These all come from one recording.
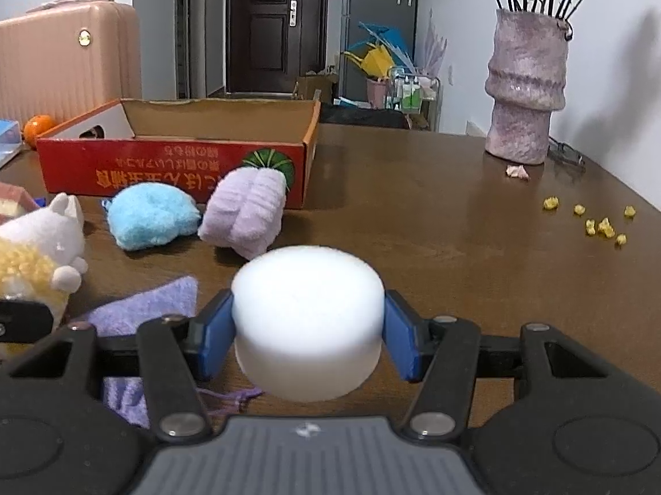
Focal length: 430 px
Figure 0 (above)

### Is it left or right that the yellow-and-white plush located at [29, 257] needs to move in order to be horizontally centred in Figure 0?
Right

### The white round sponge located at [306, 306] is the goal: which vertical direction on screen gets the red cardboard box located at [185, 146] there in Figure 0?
Down

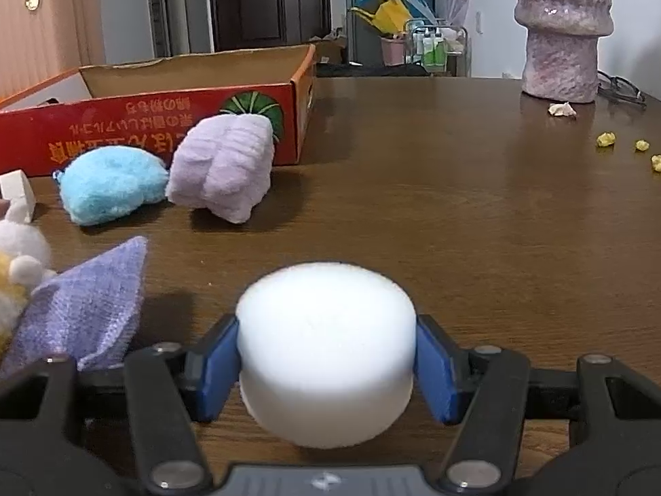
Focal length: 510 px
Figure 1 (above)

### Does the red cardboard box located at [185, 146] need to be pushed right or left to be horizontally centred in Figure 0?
Right

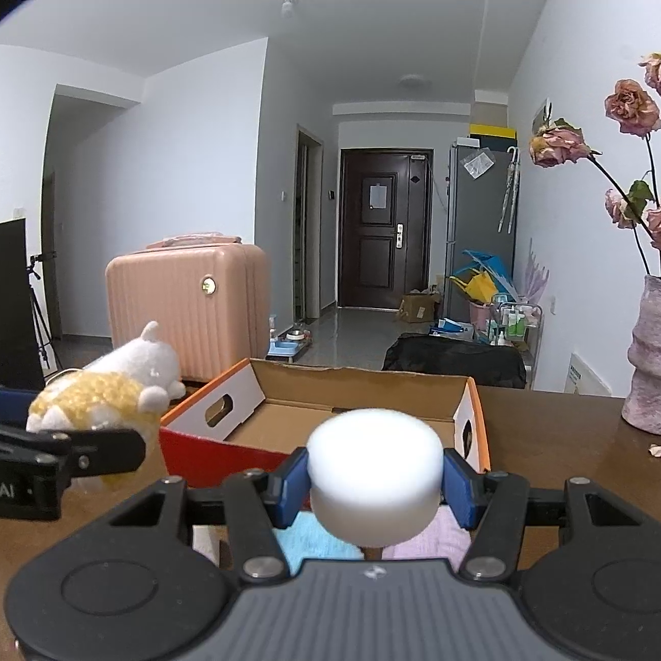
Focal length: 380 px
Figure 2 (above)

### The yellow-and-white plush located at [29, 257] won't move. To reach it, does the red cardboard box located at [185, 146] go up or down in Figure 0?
Down

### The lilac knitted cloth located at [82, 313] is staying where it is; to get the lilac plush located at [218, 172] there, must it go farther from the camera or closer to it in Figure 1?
Closer

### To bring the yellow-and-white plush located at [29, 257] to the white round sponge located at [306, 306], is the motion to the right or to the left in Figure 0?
Right

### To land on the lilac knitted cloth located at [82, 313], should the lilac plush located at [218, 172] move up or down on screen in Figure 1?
Down

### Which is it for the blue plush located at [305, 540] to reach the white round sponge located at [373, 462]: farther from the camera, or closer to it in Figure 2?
Closer

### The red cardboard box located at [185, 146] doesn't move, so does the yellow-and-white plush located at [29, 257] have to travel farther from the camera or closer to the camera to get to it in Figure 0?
Farther

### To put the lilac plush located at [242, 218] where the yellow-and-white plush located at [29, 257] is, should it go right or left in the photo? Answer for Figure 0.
Left

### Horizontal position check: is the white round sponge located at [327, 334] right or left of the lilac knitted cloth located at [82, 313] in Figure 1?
Right

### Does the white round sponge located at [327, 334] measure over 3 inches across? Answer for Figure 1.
No

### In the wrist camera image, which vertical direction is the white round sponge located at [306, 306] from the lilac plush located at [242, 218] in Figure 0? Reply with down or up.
Down

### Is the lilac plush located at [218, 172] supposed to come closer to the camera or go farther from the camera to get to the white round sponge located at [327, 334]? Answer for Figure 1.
Closer

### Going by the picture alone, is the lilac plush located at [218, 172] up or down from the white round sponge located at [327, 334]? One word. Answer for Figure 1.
Up

